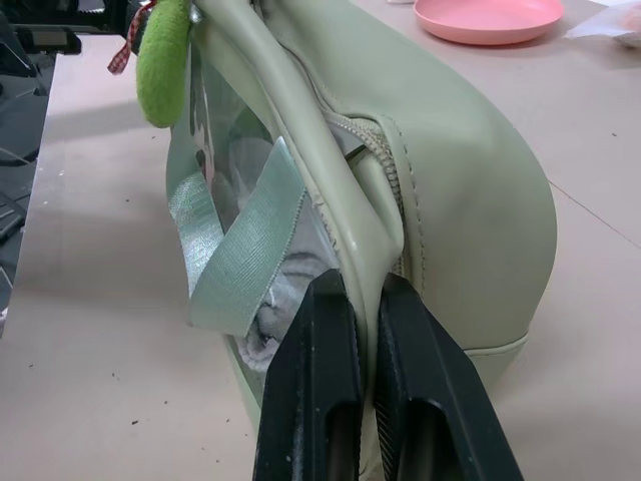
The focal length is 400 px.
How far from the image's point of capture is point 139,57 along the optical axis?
14.5cm

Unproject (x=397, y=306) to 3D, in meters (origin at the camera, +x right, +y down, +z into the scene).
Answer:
(0.015, 0.012, 0.072)

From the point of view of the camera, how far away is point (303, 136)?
88 mm

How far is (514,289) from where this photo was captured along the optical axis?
11.2cm

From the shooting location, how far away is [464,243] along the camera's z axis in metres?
0.101

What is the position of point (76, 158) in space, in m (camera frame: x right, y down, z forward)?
(-0.222, -0.076, 0.363)

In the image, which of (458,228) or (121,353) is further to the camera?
(121,353)

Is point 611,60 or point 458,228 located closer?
point 458,228

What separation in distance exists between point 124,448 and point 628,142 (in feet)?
1.337

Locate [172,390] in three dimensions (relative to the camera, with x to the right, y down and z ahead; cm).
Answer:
(-7.2, 7.6, 19.9)

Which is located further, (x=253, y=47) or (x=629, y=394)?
(x=629, y=394)

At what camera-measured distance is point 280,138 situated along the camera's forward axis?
0.304 ft

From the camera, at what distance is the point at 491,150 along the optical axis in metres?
0.096

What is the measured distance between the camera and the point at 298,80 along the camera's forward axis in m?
0.096

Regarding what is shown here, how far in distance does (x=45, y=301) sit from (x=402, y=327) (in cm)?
26.0

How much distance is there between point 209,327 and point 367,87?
0.295 feet

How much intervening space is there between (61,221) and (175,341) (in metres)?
0.160

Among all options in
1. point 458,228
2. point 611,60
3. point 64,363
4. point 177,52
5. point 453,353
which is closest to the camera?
point 453,353

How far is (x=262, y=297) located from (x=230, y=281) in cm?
1.2

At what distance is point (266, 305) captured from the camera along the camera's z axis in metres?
0.128

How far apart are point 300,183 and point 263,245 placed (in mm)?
24

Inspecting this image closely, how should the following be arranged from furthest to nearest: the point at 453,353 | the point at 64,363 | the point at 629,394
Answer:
the point at 64,363 → the point at 629,394 → the point at 453,353

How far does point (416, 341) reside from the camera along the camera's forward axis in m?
0.065
